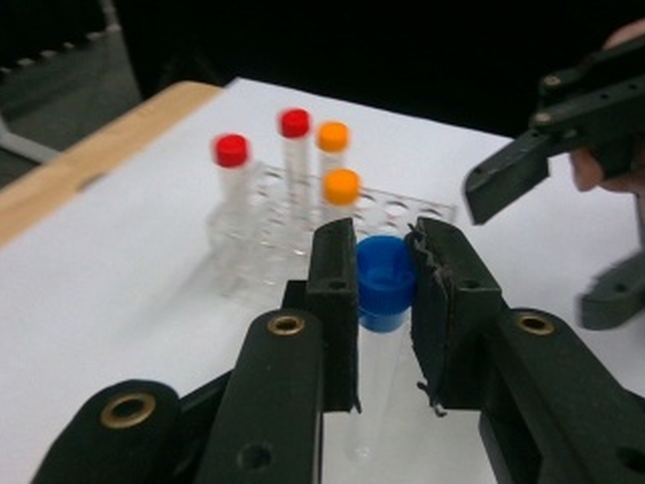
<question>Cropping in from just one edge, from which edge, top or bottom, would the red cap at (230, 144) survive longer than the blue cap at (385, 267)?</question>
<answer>bottom</answer>
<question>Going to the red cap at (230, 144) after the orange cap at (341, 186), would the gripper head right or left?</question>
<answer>left</answer>
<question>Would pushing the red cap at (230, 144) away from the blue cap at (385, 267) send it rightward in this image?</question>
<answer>no</answer>
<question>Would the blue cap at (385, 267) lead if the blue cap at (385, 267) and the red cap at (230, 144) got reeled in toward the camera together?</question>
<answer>yes</answer>
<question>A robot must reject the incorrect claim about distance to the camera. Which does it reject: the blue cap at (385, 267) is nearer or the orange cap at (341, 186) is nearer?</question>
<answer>the orange cap is nearer</answer>
